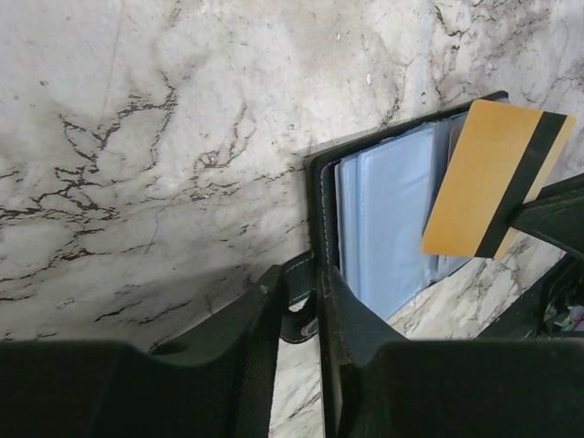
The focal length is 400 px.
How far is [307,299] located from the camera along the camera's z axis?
0.559 feet

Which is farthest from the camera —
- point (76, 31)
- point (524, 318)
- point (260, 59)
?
point (524, 318)

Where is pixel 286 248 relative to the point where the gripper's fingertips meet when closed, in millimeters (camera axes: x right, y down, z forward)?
(-5, -8, 11)

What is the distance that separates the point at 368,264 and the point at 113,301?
10.7 centimetres

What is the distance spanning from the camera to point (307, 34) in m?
0.138

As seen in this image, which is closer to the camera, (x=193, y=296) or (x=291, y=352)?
(x=193, y=296)

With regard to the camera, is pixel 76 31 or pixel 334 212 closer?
pixel 76 31

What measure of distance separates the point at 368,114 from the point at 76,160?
0.111 metres

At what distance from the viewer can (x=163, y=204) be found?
124mm

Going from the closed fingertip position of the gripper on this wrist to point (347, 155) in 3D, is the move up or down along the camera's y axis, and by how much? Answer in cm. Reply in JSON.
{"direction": "up", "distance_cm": 4.6}

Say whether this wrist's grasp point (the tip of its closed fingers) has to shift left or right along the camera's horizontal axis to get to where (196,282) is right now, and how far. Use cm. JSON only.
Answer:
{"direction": "left", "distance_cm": 3.6}

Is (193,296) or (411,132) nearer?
(193,296)

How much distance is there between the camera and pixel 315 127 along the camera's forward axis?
0.151 m

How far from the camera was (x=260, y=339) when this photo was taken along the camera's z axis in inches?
3.18

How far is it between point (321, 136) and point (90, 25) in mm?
83

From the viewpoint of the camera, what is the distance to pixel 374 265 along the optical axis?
7.27 inches

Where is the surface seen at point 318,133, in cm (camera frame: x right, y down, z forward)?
(1.0, -3.3, 15.3)

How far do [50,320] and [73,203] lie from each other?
3.4cm

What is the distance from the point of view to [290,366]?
0.603 ft

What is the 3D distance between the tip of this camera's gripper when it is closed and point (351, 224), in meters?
0.034

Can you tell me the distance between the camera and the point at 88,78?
10.3cm

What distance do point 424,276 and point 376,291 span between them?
0.043m

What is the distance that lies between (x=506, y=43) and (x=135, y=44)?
0.679 feet

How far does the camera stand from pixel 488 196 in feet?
0.650

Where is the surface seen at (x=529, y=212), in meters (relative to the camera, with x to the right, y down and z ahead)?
(0.124, -0.004, 0.197)

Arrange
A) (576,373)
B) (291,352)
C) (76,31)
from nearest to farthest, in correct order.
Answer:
(576,373) < (76,31) < (291,352)

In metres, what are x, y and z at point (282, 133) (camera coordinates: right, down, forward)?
(-0.003, -0.031, 0.143)
